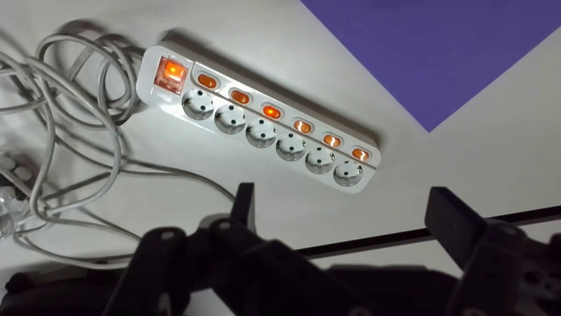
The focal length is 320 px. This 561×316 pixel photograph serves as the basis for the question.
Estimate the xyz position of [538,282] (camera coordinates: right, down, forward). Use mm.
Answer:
(91, 44, 114)

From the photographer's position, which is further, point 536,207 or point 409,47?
point 536,207

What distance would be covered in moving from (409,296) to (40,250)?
65.7cm

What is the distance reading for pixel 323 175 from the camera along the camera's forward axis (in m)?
0.43

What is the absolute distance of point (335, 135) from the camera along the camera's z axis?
40.2 cm

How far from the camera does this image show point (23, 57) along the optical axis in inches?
16.04

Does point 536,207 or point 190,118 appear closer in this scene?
point 190,118

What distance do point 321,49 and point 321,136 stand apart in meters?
0.10

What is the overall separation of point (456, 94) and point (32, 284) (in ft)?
2.52

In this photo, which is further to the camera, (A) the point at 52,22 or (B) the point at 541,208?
(B) the point at 541,208

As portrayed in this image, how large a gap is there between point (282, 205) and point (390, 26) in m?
0.28

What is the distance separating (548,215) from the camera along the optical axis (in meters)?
0.49

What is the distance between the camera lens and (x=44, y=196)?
503 mm

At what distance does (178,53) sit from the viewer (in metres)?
0.36

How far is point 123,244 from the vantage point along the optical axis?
1.783 feet

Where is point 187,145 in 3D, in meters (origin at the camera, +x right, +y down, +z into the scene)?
(-0.134, -0.020, 0.455)

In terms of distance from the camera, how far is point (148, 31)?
38.8cm

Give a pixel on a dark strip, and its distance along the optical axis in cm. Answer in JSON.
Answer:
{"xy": [372, 240], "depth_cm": 52.7}
